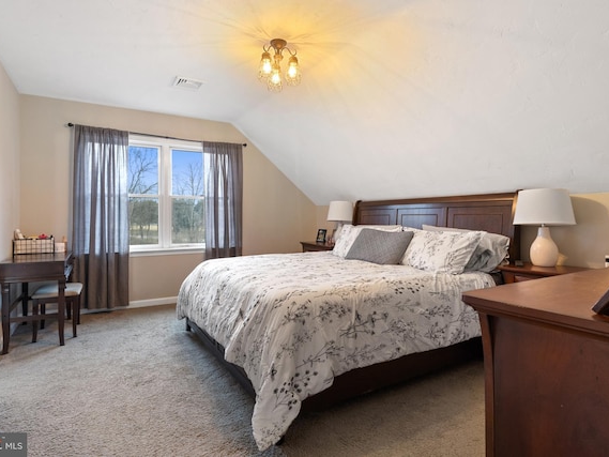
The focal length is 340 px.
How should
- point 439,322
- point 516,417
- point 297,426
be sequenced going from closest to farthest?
point 516,417, point 297,426, point 439,322

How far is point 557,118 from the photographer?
230cm

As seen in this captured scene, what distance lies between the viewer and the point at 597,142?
90.3 inches

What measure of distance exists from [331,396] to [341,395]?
0.27ft

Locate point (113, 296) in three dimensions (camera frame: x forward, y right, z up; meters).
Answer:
(3.87, -2.20, -0.79)

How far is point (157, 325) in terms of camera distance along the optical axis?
3427 mm

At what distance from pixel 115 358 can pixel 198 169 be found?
2620 millimetres

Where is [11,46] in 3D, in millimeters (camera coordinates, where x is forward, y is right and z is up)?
(2602, -2298, 1425)

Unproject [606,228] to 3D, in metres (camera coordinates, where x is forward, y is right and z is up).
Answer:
(2.53, 2.19, 0.00)

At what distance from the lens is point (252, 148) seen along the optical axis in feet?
15.8

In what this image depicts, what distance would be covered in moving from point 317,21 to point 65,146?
3.14 meters

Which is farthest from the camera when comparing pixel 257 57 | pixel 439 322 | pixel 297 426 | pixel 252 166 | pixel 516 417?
pixel 252 166

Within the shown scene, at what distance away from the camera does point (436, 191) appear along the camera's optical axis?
3582 millimetres

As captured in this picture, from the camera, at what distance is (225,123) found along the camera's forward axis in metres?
4.62

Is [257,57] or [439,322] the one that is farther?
[257,57]

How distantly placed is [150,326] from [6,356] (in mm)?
1104

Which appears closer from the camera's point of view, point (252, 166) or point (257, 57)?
point (257, 57)

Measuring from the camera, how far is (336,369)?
1854mm

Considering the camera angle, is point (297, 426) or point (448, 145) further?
point (448, 145)

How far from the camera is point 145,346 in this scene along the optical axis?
2.90 metres

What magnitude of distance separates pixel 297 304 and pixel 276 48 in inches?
74.5

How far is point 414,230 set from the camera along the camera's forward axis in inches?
131

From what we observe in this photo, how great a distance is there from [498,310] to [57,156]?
439cm
